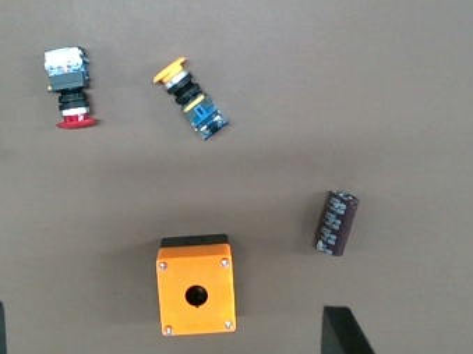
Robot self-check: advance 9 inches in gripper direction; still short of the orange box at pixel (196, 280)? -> Yep
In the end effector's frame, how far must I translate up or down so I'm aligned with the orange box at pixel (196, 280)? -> 5.1 inches down
